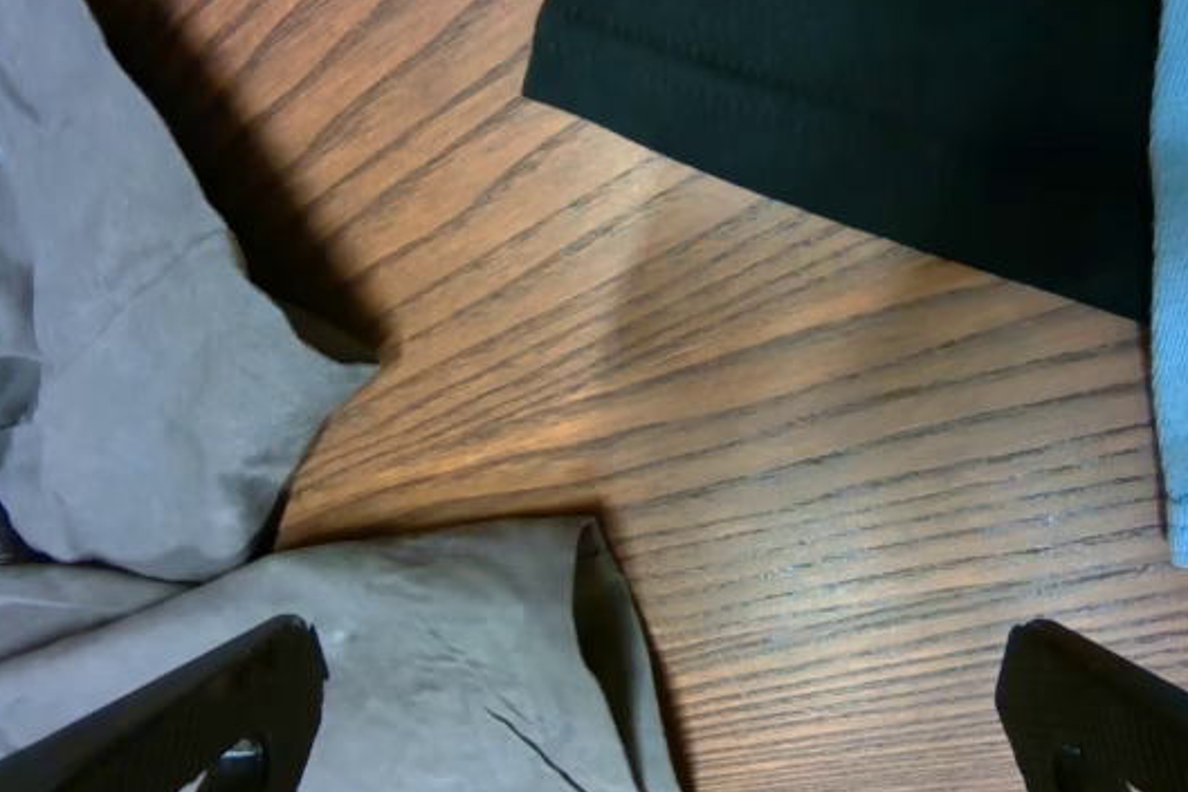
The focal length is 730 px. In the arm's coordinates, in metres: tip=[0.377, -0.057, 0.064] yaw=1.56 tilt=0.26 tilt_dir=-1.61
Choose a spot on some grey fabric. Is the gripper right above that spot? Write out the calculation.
Grey fabric: pixel (465, 707)
Spot straight below the gripper: (747, 420)
Gap right in the picture ≈ -0.076 m
Gap up in the picture ≈ -0.101 m
Picture right, in the arm's axes = (cos(yaw), sin(yaw)) = (cos(1.56), sin(1.56)) = (0.011, 1.000)
Picture up, in the arm's axes = (-sin(yaw), cos(yaw)) = (-1.000, 0.011)
Move = gap right * picture right + gap up * picture up = -0.076 * (0.011, 1.000) + (-0.101) * (-1.000, 0.011) = (0.100, -0.077) m
Target = tip + move = (0.377, -0.057) + (0.100, -0.077) = (0.477, -0.134) m
Length of the move = sqrt(0.100^2 + (-0.077)^2) = 0.126 m
Lined up (within 0.02 m)? 0.126 >= 0.02, so no
